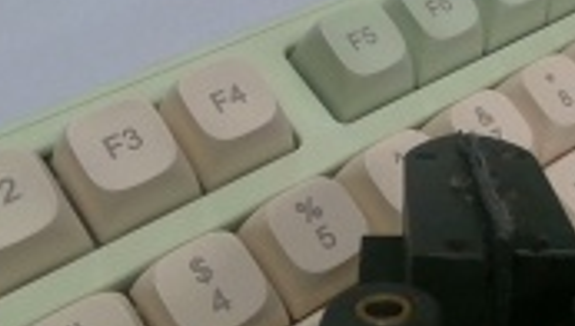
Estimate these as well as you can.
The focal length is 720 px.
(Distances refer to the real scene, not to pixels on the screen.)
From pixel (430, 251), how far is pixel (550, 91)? about 7.0 cm
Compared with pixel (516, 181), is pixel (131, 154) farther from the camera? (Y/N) Y
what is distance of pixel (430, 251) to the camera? about 7.5 cm
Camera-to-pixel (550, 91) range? about 13.1 cm
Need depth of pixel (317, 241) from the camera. about 11.0 cm
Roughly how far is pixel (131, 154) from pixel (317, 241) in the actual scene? about 3.1 cm
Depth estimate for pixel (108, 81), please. about 17.4 cm
